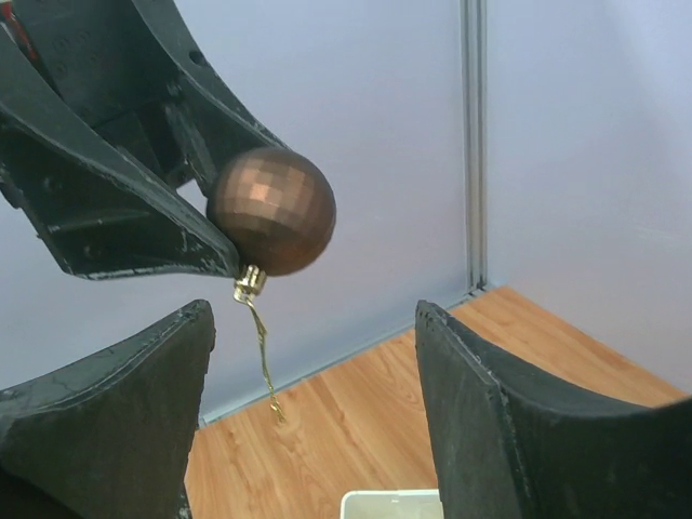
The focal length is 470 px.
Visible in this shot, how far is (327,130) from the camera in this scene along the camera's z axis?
754 mm

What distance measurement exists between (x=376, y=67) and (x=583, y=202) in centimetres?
39.3

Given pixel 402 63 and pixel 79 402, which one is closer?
pixel 79 402

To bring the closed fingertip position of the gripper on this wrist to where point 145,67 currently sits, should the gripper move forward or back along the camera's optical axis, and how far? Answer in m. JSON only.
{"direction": "forward", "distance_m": 0.049}

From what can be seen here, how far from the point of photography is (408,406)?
754 millimetres

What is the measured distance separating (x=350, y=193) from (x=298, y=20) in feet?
0.94

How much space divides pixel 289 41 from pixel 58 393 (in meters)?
0.69

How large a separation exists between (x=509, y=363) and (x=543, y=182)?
2.572 feet

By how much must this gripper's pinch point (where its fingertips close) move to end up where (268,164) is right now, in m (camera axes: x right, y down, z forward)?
(-0.015, -0.049, 0.008)

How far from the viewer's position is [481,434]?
8.1cm

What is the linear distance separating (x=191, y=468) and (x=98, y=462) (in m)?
0.72

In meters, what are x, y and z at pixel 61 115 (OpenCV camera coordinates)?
(-0.097, -0.049, 0.154)

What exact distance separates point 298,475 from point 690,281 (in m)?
0.60

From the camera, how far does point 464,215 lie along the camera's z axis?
966mm

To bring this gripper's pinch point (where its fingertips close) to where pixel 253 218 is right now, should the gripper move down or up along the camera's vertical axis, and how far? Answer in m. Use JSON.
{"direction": "up", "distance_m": 0.030}

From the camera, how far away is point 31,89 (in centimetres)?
15.1

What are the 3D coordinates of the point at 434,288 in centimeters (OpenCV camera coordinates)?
(18.8, 6.2, 100.7)

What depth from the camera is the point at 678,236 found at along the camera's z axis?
24.75 inches

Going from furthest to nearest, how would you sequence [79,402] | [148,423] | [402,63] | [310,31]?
[402,63], [310,31], [148,423], [79,402]

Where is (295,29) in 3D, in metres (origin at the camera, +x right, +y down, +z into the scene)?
(-0.074, -0.335, 0.669)

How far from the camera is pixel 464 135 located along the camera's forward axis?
0.89 metres

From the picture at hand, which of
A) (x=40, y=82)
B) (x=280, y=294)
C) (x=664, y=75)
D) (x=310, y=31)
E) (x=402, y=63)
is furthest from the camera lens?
(x=280, y=294)

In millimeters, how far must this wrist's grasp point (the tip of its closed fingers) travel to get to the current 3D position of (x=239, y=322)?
700

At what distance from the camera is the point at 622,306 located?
74.6 centimetres

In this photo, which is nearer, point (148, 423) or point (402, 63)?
point (148, 423)

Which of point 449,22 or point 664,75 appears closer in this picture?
point 664,75

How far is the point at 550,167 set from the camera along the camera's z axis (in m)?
0.77
